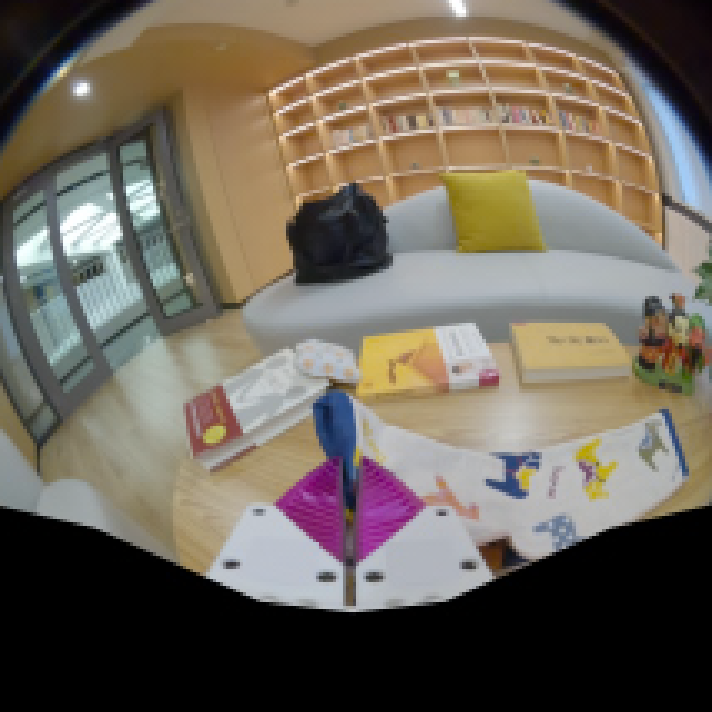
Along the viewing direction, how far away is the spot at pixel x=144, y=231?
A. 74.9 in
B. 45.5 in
A. 74.9 in
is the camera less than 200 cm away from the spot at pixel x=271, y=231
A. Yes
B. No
B. No
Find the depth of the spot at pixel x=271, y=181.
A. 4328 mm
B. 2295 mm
B. 2295 mm
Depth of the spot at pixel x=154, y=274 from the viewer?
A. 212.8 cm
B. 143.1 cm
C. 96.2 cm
A. 212.8 cm
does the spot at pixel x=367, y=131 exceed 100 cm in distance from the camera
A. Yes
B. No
A. Yes
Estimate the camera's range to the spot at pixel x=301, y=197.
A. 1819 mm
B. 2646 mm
B. 2646 mm
